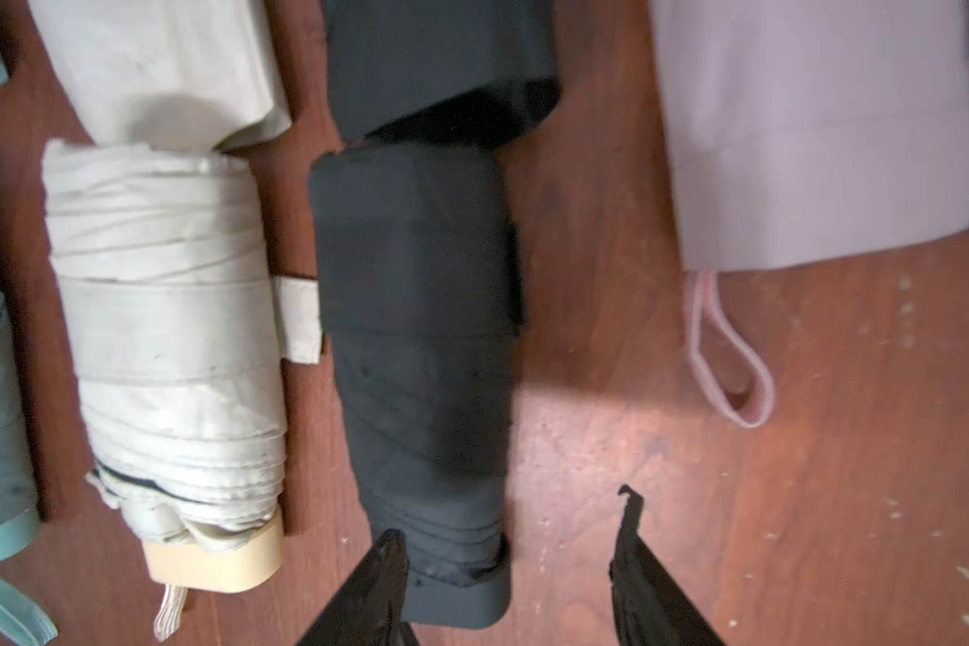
[request] In image space from the wrist cam, does the gripper go up or down toward the black sleeve near x=439, y=53?
[reply] Up
[request] Is the target, the black umbrella near x=415, y=330, left or right of where the fingers are?
[reply] Left
[request] If the gripper were to line up with the black sleeve near x=439, y=53, would it shift left or right?
[reply] Left
[request] Report the depth value at the black sleeve near x=439, y=53. In inches, please.
[reply] Approximately 3.6 inches
